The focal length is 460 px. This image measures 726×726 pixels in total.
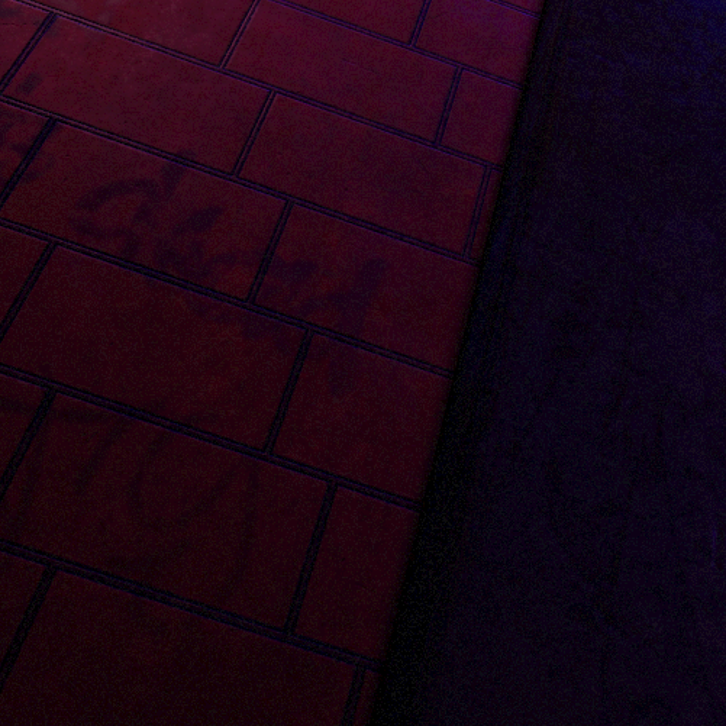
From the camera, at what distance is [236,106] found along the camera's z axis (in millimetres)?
1950

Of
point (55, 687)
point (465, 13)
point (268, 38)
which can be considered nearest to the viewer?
point (55, 687)

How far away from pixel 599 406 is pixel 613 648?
0.67 meters

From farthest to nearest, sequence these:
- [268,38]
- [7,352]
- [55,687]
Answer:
[268,38] > [7,352] > [55,687]

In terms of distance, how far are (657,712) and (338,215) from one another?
6.10 ft

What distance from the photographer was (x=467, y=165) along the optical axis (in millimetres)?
2073

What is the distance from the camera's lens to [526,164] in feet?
5.84

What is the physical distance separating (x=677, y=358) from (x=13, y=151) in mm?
2522

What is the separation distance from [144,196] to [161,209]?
0.09 meters

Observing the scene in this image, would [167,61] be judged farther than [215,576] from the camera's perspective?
Yes

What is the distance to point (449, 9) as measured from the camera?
2.33 m

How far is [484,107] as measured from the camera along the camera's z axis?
2.18 m

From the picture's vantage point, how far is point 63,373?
152 cm

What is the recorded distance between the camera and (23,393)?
148cm

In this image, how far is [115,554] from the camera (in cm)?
141

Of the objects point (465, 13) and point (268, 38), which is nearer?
point (268, 38)

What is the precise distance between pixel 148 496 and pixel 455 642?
39.9 inches

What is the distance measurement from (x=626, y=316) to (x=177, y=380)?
60.8 inches

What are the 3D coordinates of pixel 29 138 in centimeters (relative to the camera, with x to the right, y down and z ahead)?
(-131, -88, 174)

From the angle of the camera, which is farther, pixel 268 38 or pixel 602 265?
pixel 268 38

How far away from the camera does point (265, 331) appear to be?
1.70 m

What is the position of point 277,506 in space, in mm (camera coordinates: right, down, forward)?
(-291, 479, 1535)

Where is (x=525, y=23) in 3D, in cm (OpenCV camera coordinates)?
(81, -171, 239)
